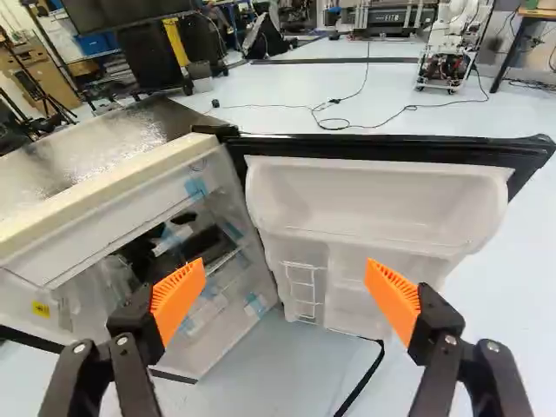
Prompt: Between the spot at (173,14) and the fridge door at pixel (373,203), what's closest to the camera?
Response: the fridge door at pixel (373,203)

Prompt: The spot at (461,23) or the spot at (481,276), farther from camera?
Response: the spot at (461,23)

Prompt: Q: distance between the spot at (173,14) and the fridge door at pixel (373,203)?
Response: approx. 11.6 ft

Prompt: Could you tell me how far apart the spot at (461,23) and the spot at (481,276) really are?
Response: approx. 8.9 ft

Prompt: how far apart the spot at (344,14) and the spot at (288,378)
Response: approx. 25.6 ft

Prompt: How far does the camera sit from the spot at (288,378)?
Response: approx. 2.5 ft

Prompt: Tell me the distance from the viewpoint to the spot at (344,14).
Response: approx. 17.9 ft

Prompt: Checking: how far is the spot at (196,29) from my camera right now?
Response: approx. 10.7 ft

